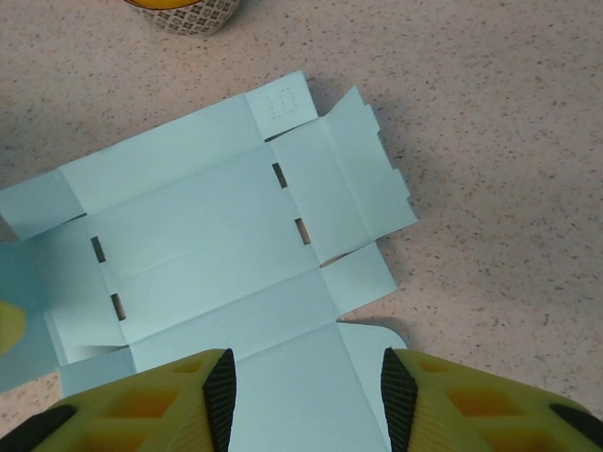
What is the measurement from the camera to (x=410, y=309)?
10.00 inches

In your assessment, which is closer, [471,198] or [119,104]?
[471,198]

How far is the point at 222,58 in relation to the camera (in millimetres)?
329

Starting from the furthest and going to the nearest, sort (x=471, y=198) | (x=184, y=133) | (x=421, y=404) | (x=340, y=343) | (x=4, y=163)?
(x=4, y=163) > (x=184, y=133) > (x=471, y=198) > (x=340, y=343) > (x=421, y=404)

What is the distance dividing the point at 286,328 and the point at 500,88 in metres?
0.255

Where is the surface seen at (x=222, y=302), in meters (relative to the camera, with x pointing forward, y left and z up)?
(0.266, 0.058, -0.053)

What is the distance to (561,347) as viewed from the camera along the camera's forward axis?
23.9 cm

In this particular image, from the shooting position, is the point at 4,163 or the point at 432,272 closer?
the point at 432,272

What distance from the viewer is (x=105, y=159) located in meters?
0.291

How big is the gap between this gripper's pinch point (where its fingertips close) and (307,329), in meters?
0.167

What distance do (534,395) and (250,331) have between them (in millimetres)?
213

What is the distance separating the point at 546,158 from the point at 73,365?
38.1 cm

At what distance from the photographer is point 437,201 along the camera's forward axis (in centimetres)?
27.4

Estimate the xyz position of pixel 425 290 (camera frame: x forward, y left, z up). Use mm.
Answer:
(257, -85, -42)

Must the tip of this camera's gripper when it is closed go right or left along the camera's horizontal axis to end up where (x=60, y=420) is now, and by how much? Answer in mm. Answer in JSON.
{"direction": "left", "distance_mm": 40}

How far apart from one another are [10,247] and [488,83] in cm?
39.7

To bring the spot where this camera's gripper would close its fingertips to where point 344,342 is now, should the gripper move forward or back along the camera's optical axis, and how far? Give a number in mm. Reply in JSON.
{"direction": "forward", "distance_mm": 158}

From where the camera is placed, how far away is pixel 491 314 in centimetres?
24.8

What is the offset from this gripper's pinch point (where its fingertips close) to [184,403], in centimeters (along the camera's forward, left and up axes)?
(-2.9, 2.2, 0.4)

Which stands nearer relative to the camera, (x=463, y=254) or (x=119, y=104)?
(x=463, y=254)

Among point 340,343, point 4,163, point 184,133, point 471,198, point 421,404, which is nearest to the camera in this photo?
point 421,404

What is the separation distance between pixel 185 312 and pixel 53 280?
108 mm

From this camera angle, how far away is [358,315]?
0.256 metres

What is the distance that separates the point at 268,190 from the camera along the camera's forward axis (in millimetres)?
288

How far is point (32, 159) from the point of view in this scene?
31.6 cm

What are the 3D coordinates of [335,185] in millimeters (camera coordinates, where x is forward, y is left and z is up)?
(285, -25, 34)

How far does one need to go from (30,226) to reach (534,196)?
15.09 inches
